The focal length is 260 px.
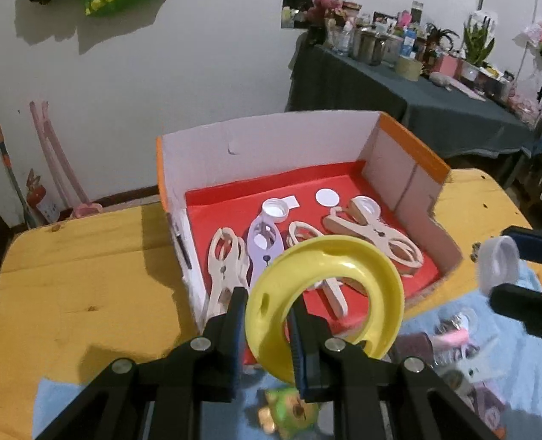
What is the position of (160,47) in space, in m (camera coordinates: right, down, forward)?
(-0.426, -0.679, 0.797)

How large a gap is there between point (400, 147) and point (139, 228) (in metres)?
0.341

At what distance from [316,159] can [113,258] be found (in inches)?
11.14

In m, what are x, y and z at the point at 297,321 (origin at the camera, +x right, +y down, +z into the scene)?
(0.010, 0.037, 0.090)

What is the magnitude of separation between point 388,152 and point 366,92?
48.0cm

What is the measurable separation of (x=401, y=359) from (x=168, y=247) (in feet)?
0.878

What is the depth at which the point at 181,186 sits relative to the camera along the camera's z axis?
0.933 ft

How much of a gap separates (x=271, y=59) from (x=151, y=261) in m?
1.045

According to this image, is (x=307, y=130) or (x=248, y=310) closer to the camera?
(x=248, y=310)

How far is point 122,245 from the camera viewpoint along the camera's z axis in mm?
282

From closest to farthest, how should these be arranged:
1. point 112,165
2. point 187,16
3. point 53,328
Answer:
point 53,328
point 187,16
point 112,165

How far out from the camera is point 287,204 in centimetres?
31.4

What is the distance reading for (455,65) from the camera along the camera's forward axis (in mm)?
861

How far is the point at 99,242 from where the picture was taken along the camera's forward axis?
0.928 feet

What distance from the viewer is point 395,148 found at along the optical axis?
0.982 ft

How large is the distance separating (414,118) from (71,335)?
31.29 inches

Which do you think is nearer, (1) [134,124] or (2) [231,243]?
(2) [231,243]

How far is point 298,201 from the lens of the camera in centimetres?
33.5

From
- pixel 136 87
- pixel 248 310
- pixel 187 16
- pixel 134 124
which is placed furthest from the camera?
pixel 134 124

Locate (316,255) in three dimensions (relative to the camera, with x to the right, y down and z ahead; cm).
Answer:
(1.9, 1.5, 11.0)

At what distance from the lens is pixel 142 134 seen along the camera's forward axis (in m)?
1.045

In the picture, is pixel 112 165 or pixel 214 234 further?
pixel 112 165

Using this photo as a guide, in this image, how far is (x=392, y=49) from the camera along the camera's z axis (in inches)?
28.95
